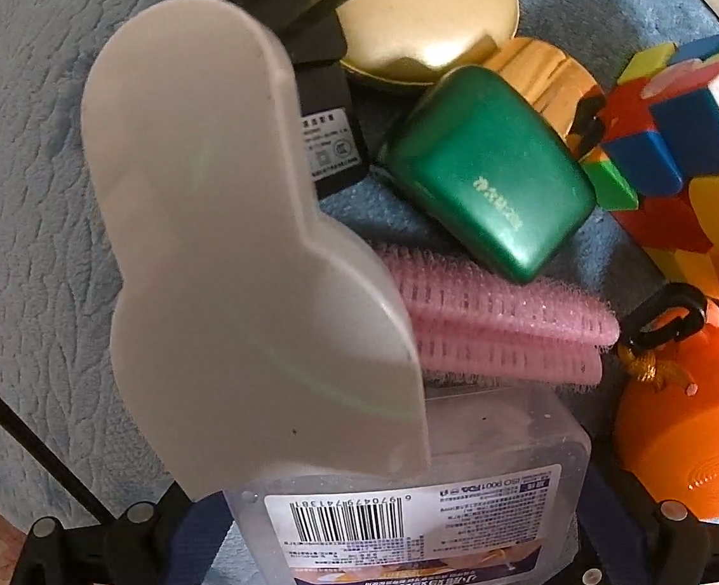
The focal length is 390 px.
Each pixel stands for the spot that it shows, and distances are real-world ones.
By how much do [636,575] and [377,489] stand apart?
2.43 inches

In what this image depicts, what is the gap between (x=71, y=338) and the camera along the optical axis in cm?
11.2

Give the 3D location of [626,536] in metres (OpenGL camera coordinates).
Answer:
(0.056, -0.052, -0.056)

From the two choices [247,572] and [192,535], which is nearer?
[192,535]

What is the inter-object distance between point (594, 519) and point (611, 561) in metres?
0.013

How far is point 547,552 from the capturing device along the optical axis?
0.085 metres

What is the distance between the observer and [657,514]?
55 mm

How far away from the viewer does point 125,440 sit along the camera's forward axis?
123 millimetres

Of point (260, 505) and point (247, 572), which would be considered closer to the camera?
point (260, 505)

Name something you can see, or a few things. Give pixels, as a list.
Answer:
- orange round case [714,425]
- green case [491,170]
- clear plastic box [415,520]

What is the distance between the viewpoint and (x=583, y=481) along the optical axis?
79 mm

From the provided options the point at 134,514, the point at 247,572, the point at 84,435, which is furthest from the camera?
the point at 247,572

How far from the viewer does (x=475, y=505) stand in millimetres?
79

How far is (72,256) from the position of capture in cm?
10.7

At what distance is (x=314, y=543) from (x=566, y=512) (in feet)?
0.221

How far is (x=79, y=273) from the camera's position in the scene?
108 millimetres

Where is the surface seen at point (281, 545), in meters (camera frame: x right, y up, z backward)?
(-0.022, -0.064, -0.083)

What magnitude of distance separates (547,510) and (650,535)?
0.033m
